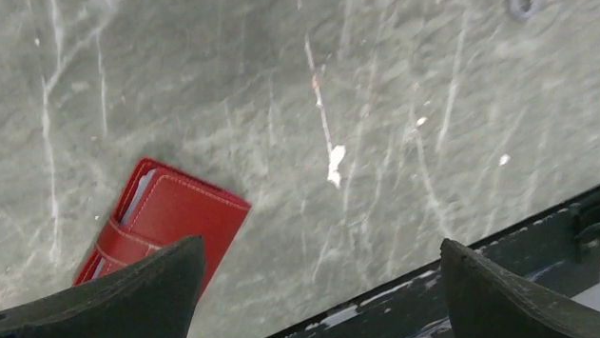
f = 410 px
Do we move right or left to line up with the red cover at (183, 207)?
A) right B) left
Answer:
B
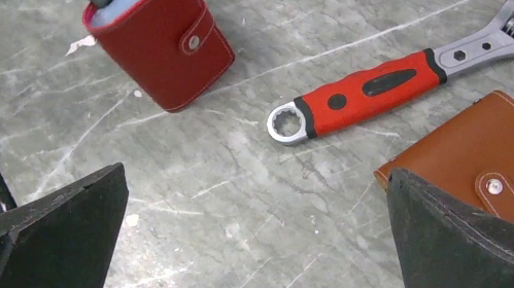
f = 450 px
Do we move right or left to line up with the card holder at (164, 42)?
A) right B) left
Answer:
B
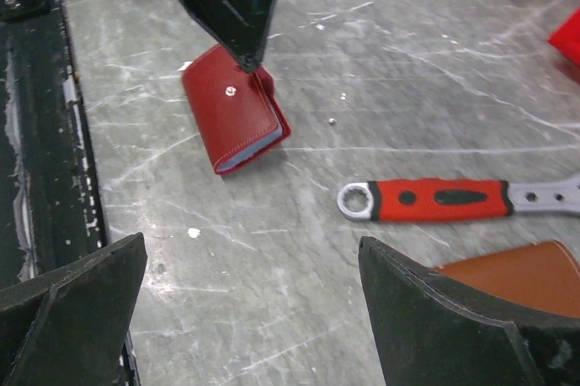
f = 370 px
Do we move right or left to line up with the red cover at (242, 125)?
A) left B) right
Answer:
A
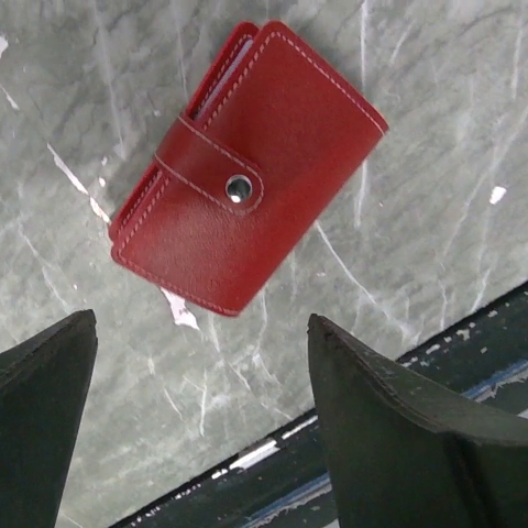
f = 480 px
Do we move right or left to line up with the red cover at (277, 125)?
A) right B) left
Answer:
A
